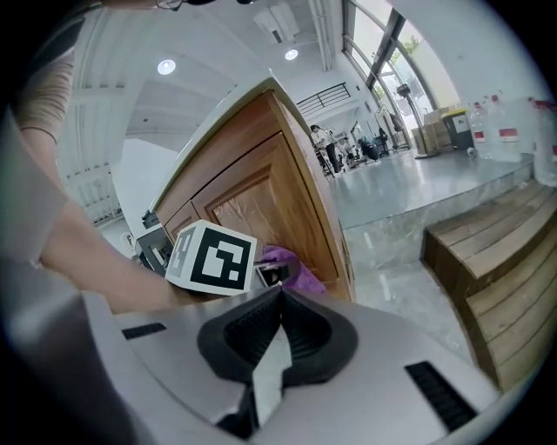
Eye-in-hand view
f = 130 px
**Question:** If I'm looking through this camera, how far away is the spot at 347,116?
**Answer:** 439.2 cm

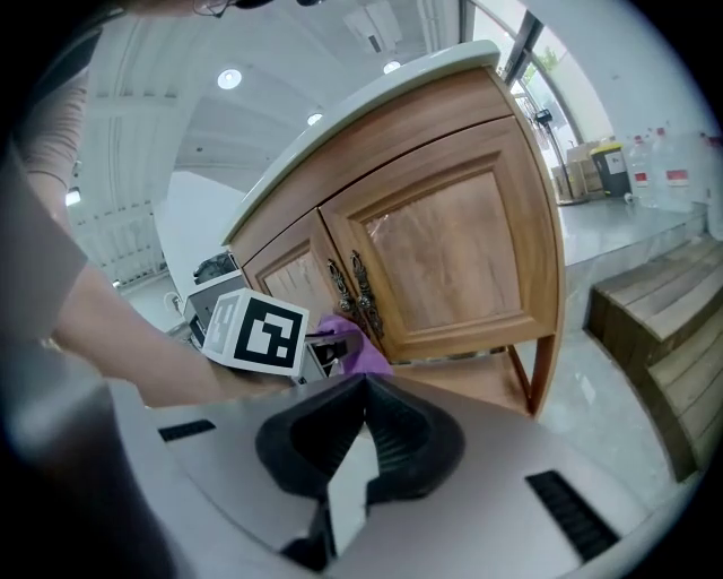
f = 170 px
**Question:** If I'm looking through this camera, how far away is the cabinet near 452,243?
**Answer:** 19.2 cm

